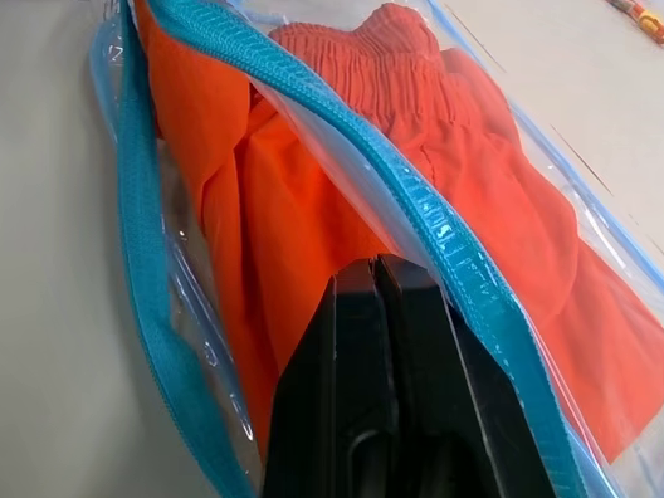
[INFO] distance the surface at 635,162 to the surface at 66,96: 36cm
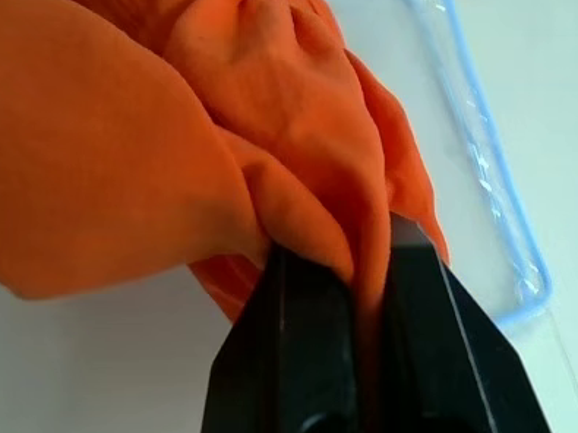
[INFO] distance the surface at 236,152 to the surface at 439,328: 3cm
